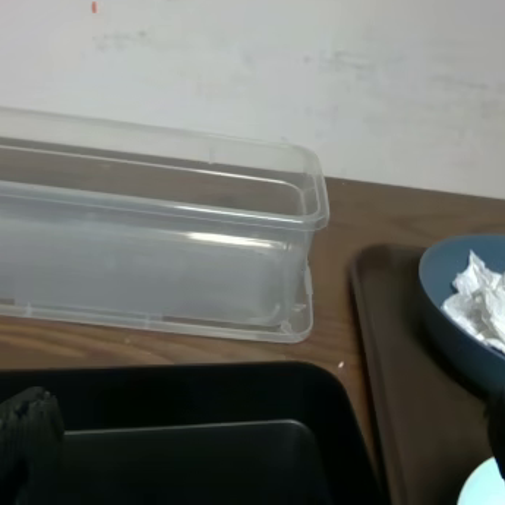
what's the forward distance to the black tray seen at (233, 432) from the fingertips along the gripper's axis
(in millimeters) No need to be exact. -> 132mm.
To line the tool tip up with the black tray seen at (233, 432), do you move up or down in the image? -> Down.
